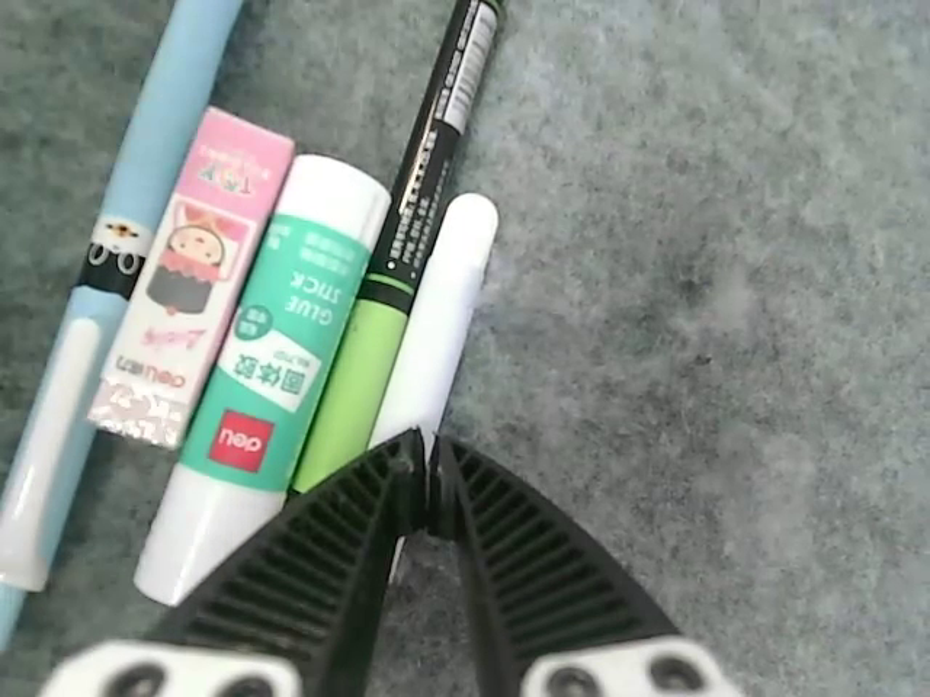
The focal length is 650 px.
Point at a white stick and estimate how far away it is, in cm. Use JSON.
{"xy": [435, 320], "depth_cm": 13.4}
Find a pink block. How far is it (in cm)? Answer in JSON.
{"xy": [183, 276], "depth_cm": 11.7}
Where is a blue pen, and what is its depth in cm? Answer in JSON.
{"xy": [144, 174], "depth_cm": 12.2}
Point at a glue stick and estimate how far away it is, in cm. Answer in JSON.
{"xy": [268, 365], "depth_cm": 11.6}
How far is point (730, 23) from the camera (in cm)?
16.8
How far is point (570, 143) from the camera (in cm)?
15.4
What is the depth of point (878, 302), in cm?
17.3
